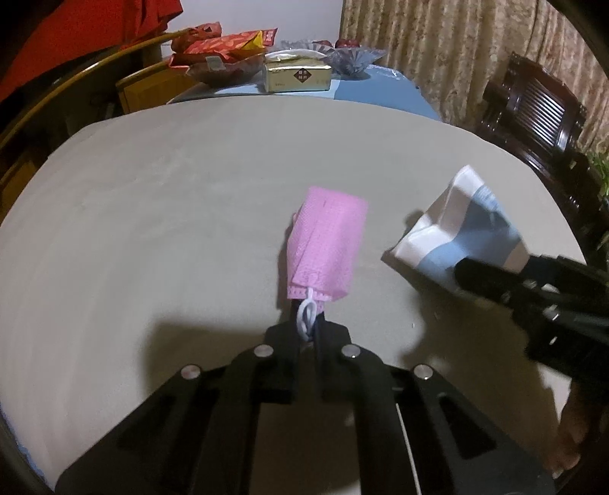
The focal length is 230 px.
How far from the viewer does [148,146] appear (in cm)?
24.3

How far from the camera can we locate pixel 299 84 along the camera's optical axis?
0.33m

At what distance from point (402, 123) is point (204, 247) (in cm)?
31.0

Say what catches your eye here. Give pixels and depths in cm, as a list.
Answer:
- pink face mask (327,248): 12.0 cm
- grey worktop (152,229): 16.0 cm

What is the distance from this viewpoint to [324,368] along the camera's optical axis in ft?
0.24

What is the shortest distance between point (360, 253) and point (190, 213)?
13.4 cm

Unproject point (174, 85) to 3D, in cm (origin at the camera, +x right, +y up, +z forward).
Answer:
(-56.1, 70.3, 69.3)

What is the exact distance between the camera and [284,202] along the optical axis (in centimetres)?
17.8

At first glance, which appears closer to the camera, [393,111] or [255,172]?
[255,172]

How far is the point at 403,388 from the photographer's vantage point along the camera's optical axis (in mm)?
65

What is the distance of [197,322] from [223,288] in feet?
0.09

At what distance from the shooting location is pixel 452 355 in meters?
0.11

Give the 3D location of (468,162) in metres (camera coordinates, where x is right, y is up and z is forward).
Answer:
(0.217, 0.119, 0.243)

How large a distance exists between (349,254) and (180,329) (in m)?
0.10

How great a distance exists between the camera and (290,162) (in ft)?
0.69

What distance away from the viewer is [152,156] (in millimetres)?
226

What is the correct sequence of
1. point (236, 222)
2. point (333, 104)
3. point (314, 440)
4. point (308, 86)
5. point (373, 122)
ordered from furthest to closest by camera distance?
point (308, 86)
point (333, 104)
point (373, 122)
point (236, 222)
point (314, 440)

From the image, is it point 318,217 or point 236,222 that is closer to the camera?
point 318,217
